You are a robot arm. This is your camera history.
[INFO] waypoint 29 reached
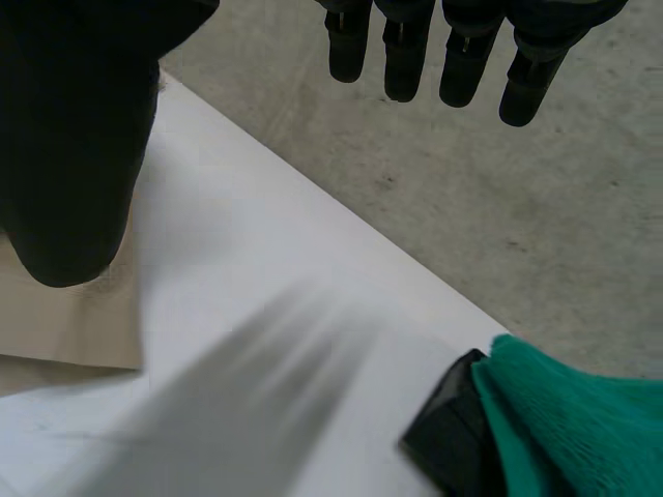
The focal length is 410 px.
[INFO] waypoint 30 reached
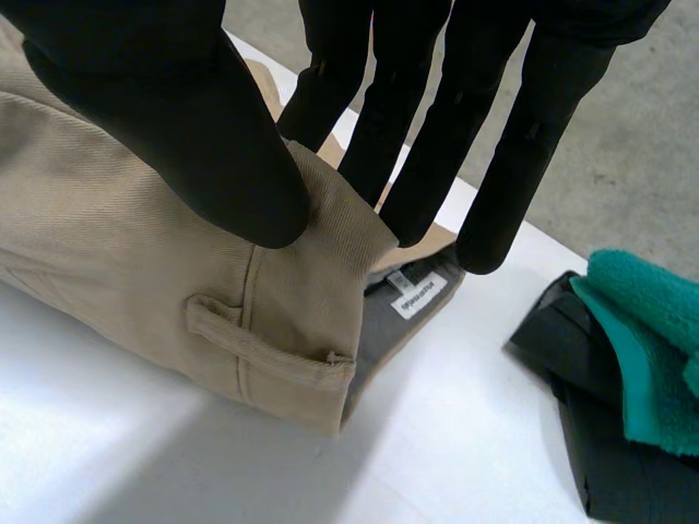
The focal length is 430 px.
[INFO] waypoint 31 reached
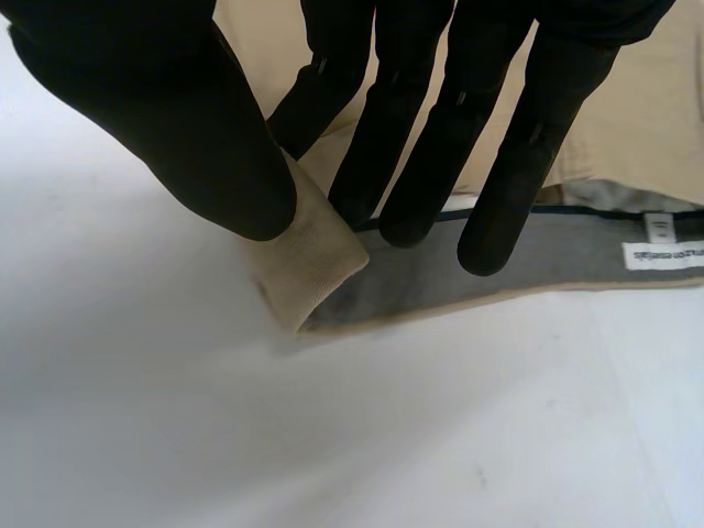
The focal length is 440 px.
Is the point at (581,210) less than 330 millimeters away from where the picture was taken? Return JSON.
{"result": true}
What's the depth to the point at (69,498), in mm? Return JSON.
{"result_mm": 151}
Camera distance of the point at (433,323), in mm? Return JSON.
{"result_mm": 198}
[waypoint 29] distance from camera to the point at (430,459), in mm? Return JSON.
{"result_mm": 273}
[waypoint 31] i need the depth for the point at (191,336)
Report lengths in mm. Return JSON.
{"result_mm": 167}
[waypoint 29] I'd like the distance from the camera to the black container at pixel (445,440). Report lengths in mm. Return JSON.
{"result_mm": 268}
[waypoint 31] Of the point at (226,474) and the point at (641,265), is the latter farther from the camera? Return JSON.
{"result": true}
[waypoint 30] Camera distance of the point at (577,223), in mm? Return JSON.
{"result_mm": 634}
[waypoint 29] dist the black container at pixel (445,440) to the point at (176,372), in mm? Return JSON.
{"result_mm": 181}
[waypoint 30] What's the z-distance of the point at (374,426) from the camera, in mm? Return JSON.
{"result_mm": 232}
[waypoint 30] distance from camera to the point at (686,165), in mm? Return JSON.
{"result_mm": 550}
